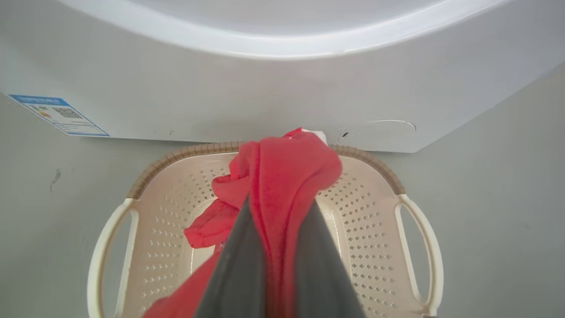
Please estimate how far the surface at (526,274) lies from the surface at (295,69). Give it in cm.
55.2 centimetres

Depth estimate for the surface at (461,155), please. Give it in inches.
18.6 inches

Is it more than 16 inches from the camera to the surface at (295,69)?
no

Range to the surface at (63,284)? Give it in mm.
331 millimetres

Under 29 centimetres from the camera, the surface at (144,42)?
yes

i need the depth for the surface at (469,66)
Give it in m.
0.212 metres

